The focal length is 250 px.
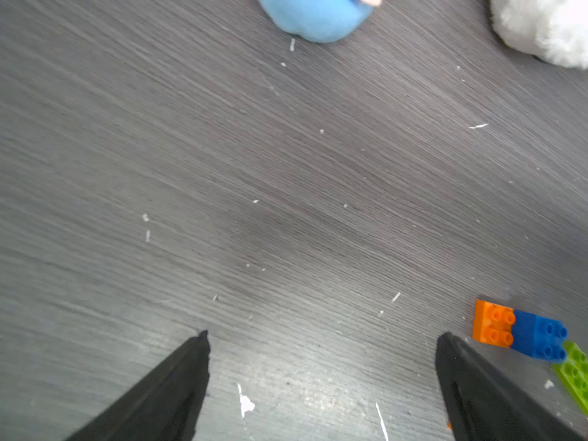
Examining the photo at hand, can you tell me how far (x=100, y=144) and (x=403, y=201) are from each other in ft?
0.710

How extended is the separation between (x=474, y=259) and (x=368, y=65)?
0.610ft

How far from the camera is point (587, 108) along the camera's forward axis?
10.02 inches

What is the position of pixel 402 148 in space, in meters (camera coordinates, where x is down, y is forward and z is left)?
(-0.058, 0.203, -0.094)

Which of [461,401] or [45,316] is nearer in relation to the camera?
[461,401]

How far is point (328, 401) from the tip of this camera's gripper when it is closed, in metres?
0.110

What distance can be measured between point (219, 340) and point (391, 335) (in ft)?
0.416

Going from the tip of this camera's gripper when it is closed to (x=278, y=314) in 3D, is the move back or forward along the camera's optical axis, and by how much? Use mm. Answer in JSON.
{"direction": "forward", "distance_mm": 79}

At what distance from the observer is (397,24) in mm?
211

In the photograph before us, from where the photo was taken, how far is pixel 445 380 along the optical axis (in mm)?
89

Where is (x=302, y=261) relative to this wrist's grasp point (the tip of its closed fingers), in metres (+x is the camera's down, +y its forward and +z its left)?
(-0.020, 0.084, 0.003)

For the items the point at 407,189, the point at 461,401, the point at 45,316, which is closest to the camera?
the point at 461,401

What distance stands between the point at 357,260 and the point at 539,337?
15.9 cm

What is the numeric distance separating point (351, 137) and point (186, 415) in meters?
0.184

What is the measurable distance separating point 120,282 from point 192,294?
4.1cm

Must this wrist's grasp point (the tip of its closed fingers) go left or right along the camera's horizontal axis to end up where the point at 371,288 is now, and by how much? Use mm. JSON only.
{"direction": "right", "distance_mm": 52}

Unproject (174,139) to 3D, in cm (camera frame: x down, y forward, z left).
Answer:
(-5.1, 17.1, 7.8)

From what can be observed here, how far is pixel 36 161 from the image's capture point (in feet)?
0.514

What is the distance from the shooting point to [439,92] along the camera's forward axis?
21.5cm

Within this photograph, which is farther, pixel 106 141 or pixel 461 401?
pixel 106 141

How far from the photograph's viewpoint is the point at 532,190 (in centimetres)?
22.9

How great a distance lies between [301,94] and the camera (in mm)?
189

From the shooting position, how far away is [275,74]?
186mm

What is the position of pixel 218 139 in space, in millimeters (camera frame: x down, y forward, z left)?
(-53, 176, 52)

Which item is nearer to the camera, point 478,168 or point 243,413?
point 243,413

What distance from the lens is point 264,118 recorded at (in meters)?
0.182

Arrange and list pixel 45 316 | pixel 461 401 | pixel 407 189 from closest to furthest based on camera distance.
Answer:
pixel 461 401, pixel 45 316, pixel 407 189
